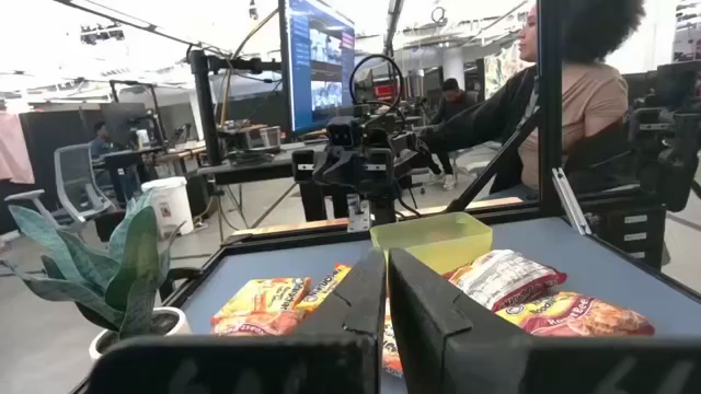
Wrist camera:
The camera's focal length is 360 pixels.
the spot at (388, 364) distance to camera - 39 centimeters.
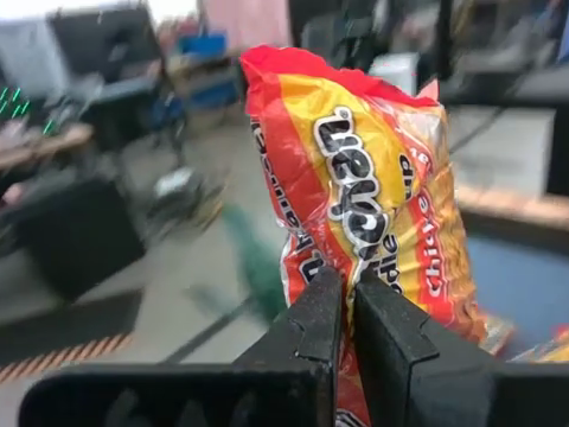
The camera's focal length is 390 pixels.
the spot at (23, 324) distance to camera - 223 centimeters.
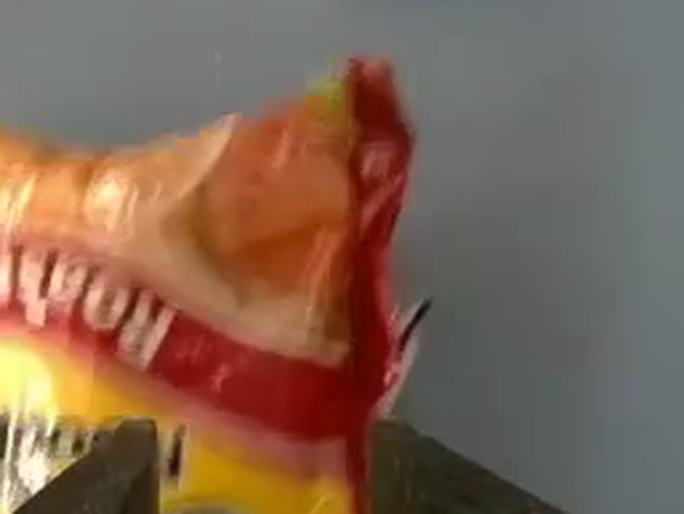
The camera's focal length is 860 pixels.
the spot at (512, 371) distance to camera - 17 centimeters.
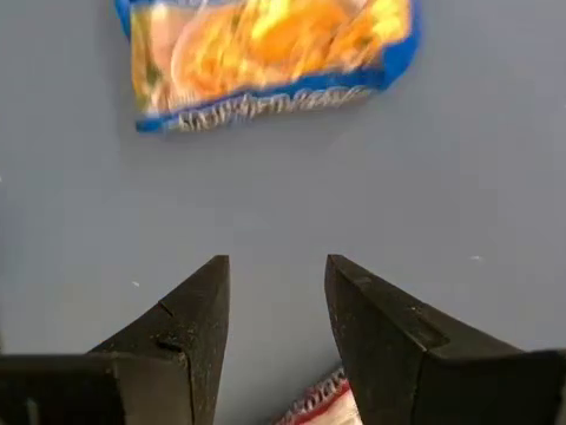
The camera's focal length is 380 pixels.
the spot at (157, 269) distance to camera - 21 centimeters.
